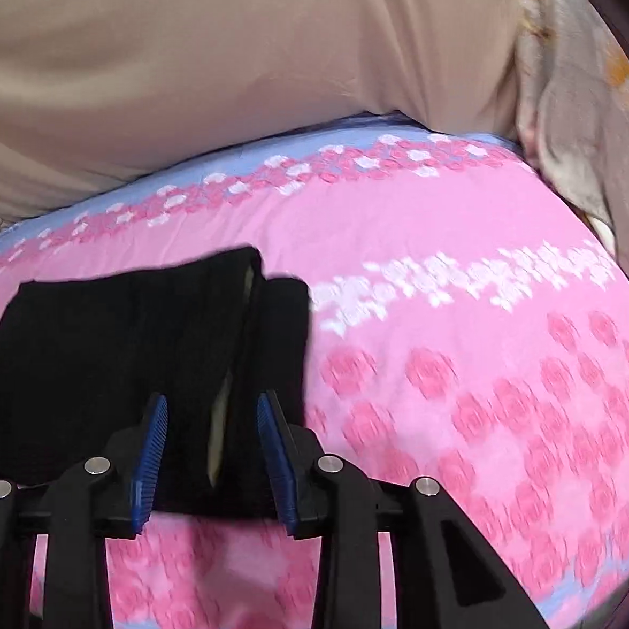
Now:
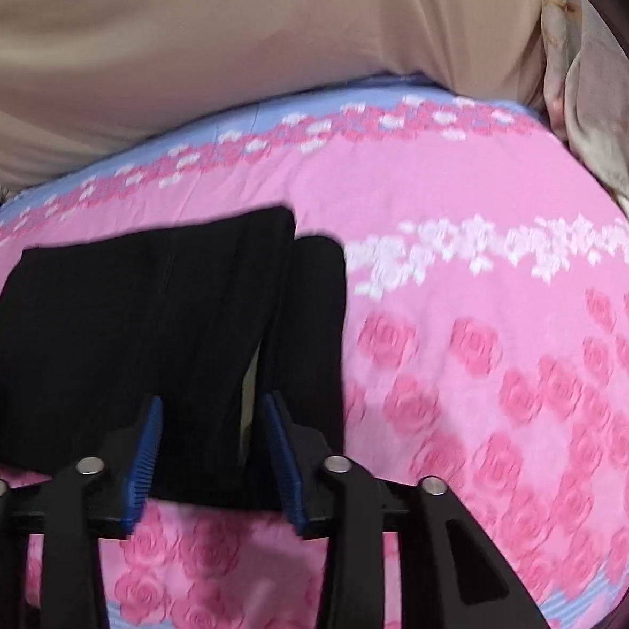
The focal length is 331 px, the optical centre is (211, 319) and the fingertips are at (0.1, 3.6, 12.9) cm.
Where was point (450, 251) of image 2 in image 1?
[411, 287]
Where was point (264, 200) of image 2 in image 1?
[241, 241]
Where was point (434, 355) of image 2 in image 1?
[391, 382]
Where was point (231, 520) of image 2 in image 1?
[208, 530]
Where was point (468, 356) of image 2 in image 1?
[424, 382]
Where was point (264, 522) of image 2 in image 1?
[235, 532]
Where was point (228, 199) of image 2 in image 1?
[211, 239]
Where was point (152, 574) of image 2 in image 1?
[136, 576]
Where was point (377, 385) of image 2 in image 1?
[337, 410]
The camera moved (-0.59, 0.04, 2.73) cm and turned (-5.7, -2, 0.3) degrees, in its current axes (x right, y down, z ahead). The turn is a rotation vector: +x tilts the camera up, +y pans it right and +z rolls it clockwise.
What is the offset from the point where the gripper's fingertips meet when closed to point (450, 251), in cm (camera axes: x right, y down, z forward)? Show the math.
In image 1: (411, 287)
Lens distortion: too large to triangulate
Depth by eye ≈ 18.9 cm
Right of the camera ≈ 17.2 cm
Down from the camera ≈ -4.9 cm
From the fingertips = (right, down, depth) − fingertips = (17.2, -4.9, 18.9) − (0.1, 3.6, 12.9) = (17.1, -8.5, 6.0) cm
Would closing now pinch that exact spot? no
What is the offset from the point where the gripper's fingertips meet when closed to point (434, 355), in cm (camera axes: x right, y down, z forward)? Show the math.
In image 1: (391, 382)
Lens distortion: too large to triangulate
Depth by eye ≈ 15.3 cm
Right of the camera ≈ 12.4 cm
Down from the camera ≈ 2.1 cm
From the fingertips = (right, down, depth) − fingertips = (12.4, 2.1, 15.3) − (0.1, 3.6, 12.9) = (12.3, -1.5, 2.4) cm
Would closing now pinch that exact spot? no
